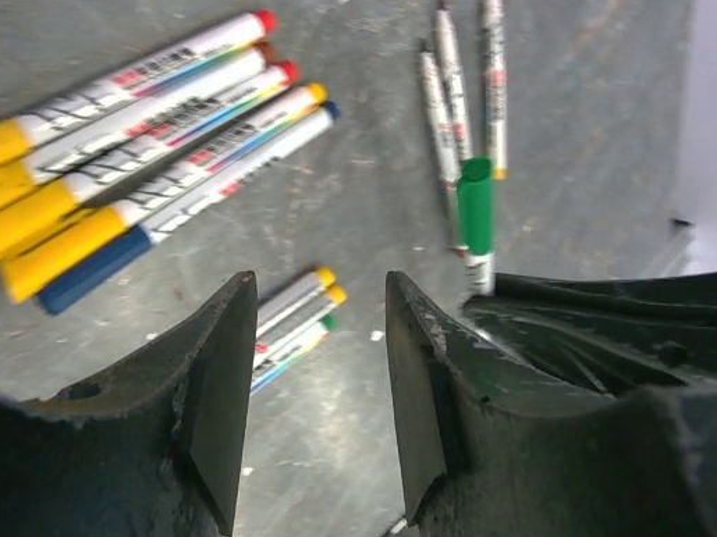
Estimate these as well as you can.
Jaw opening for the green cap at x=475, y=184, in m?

roughly 0.012 meters

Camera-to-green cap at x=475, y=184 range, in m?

roughly 0.181 meters

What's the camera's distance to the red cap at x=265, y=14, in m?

roughly 0.208 meters

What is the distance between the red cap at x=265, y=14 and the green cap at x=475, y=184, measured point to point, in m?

roughly 0.102 meters

